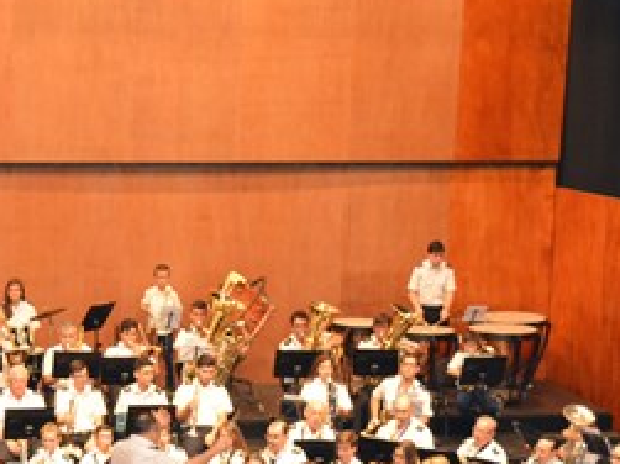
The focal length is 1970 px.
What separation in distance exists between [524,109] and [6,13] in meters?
5.44

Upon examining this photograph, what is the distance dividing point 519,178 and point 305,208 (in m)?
2.31

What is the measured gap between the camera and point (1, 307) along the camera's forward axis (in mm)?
19126

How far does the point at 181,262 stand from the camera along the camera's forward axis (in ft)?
65.3

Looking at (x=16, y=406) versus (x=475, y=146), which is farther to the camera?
(x=475, y=146)

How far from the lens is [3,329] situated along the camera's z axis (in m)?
17.5

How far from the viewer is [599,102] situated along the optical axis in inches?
789

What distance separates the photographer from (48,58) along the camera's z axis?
19.3 m

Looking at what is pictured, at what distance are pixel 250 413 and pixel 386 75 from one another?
4.02m

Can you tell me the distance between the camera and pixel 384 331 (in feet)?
58.7

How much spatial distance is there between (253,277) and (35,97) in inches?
114

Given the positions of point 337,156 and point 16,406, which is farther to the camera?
point 337,156

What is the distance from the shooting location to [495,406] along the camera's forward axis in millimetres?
17321

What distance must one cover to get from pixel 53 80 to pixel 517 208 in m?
5.05

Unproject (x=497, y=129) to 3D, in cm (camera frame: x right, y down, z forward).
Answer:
(192, -105, 2051)

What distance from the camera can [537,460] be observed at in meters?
14.5

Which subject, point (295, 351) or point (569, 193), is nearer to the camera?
point (295, 351)

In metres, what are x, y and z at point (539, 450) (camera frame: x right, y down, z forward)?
(1.66, 1.58, 14.44)

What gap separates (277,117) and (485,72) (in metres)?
2.22

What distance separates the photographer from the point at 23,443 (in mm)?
15985

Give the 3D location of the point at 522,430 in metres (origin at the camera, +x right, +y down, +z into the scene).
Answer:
(1.96, 1.85, 18.49)
